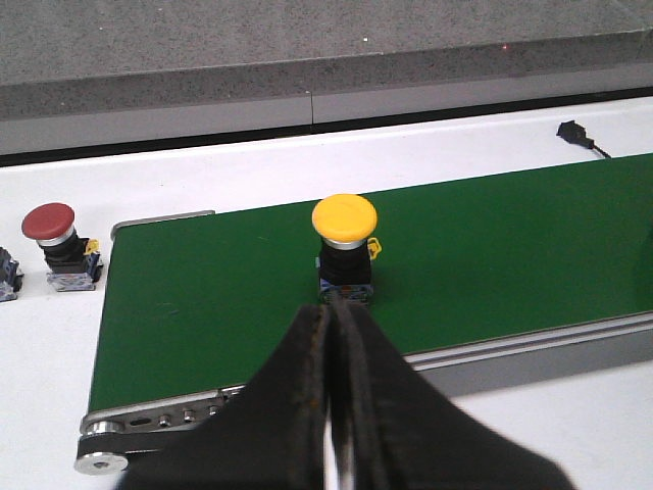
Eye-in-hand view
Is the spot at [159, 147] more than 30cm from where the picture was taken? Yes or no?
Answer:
yes
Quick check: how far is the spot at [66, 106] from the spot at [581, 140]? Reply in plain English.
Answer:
Best guess: 55.3cm.
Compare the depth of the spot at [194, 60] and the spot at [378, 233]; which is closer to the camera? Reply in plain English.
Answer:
The spot at [378, 233] is closer.
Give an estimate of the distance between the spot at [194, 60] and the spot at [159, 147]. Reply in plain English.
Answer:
The distance is about 11.5cm.
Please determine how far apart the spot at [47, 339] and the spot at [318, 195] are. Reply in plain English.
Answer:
About 27.1cm, straight-line.
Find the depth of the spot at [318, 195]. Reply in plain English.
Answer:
Approximately 51.6cm.
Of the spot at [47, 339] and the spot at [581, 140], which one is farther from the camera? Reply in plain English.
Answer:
Farther: the spot at [581, 140]
